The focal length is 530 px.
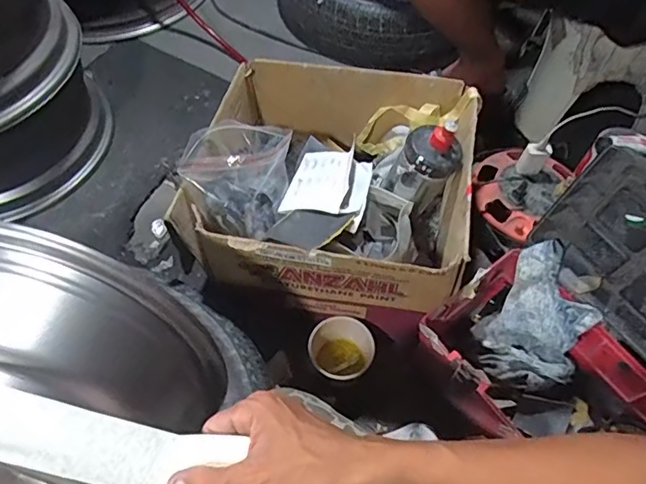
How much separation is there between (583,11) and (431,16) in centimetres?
23.8

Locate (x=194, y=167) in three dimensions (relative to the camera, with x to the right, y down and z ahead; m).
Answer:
(-0.167, -0.096, 0.683)

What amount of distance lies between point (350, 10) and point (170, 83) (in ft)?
1.334

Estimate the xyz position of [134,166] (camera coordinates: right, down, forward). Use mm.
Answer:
(-365, -146, 1018)

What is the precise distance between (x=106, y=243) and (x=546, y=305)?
27.96 inches

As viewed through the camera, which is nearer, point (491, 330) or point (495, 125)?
point (491, 330)

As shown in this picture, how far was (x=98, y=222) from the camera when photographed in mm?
937

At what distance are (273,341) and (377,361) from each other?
168mm

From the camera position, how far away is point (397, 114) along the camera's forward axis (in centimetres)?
82.9

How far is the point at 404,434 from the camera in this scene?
0.772 meters

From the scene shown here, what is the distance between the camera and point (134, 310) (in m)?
0.484

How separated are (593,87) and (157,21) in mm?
912

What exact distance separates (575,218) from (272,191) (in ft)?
1.351

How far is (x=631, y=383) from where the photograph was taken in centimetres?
69.5

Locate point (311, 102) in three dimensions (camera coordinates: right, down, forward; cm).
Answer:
(-1.9, -22.8, 85.9)

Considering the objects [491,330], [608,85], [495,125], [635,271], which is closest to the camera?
[635,271]

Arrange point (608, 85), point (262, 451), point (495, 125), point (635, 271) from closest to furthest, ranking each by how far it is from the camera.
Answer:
1. point (262, 451)
2. point (635, 271)
3. point (608, 85)
4. point (495, 125)

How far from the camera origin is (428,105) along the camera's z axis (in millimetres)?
792

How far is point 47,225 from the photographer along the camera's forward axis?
938 mm

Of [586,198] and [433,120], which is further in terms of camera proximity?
[433,120]

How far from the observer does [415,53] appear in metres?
1.113

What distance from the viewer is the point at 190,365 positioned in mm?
537

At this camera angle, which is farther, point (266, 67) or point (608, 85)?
point (608, 85)
